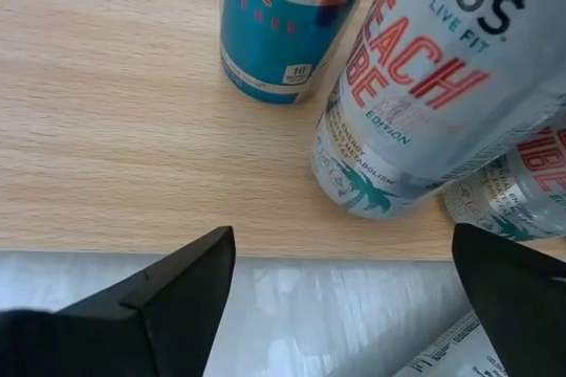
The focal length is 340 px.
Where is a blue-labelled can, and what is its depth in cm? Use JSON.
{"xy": [281, 32], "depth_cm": 12.0}
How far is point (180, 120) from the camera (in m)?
0.153
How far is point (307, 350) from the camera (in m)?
0.182
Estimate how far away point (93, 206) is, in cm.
13.5
